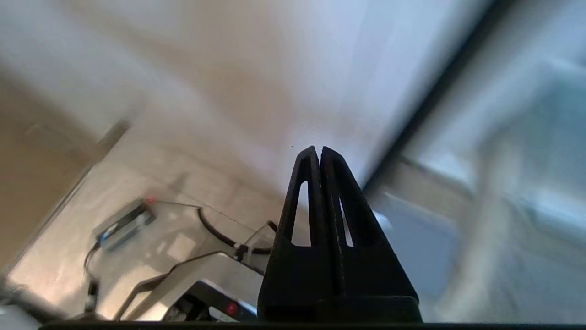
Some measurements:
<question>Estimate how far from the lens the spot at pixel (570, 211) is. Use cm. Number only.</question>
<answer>41.2</answer>
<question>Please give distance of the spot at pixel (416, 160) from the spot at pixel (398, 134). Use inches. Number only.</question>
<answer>2.8</answer>
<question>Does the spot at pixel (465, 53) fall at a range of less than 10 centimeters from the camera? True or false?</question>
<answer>False</answer>
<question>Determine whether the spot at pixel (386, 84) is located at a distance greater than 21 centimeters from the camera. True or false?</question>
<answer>True</answer>
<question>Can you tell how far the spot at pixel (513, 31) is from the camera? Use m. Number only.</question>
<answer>0.249</answer>
